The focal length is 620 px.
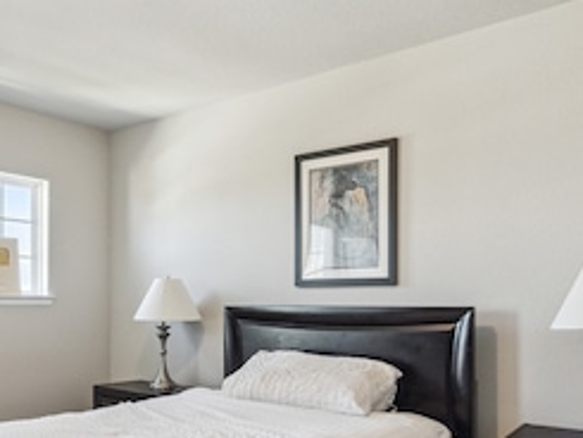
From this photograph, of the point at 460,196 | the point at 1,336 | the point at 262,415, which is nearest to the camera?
the point at 262,415

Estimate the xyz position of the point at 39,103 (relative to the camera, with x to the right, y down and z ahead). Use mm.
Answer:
(-1649, -725, 3992)

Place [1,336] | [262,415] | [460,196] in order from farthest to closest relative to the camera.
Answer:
[1,336] → [460,196] → [262,415]

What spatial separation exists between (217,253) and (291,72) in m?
1.18

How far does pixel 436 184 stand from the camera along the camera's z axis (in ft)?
10.6

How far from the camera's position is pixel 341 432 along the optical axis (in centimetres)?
229

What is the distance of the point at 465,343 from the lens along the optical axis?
9.32 ft

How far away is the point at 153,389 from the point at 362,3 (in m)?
2.37

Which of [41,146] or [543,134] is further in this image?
[41,146]

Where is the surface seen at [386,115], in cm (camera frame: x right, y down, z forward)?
(48, -51, 343)

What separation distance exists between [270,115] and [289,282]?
102 cm

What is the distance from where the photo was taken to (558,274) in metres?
2.86

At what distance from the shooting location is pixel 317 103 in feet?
12.1

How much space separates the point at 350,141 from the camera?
11.6 feet

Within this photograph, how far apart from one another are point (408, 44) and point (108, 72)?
1.63 m

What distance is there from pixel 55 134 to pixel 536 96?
3.01 meters

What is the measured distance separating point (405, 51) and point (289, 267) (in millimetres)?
1302

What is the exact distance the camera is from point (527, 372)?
2.86 metres

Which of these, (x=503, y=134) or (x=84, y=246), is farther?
(x=84, y=246)

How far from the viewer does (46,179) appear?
4166 millimetres

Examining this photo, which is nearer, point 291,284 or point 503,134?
point 503,134

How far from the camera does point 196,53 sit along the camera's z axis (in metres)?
3.36

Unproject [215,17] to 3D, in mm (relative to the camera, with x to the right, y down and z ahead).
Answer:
(-371, -898, 2982)
